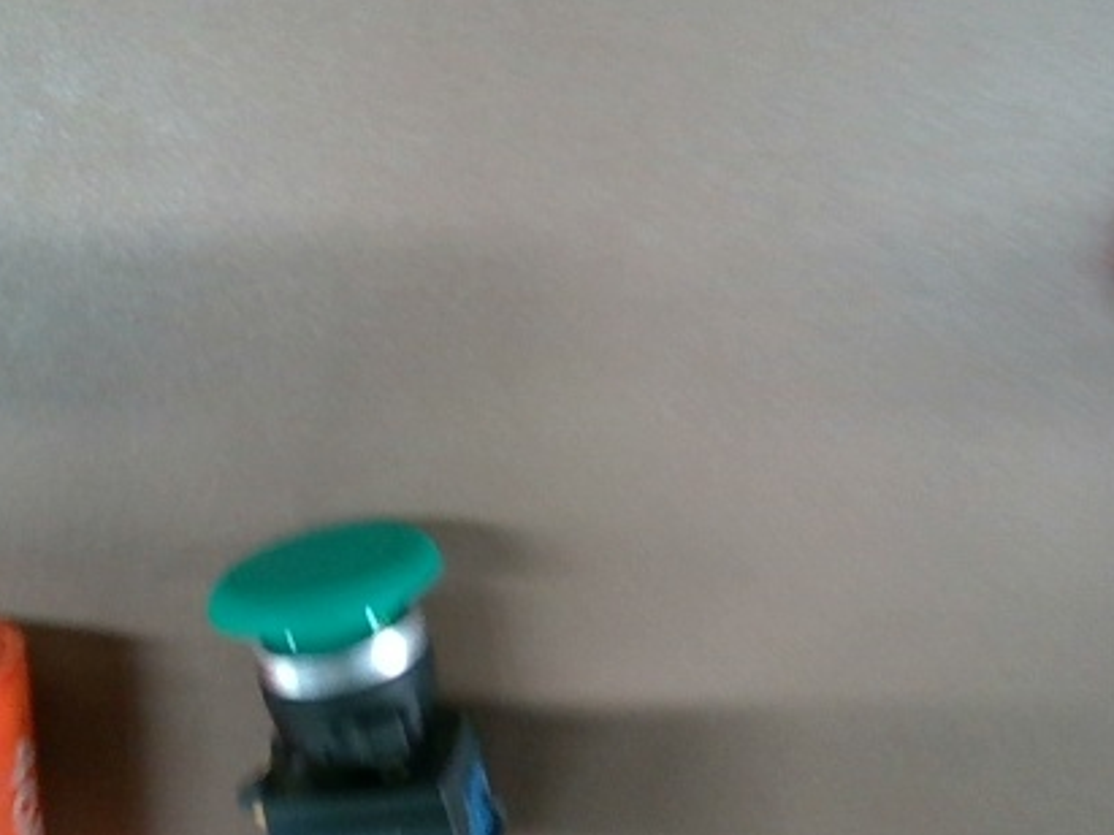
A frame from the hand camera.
Question: Centring the green-capped button @ (323, 586) horizontally in the frame: does it need to travel right or left?
[A] left
[B] right
Answer: B

Question: Is the green-capped button @ (323, 586) narrow enough for the fingers, given they open to 2 centimetres?
[A] Yes
[B] No
Answer: B

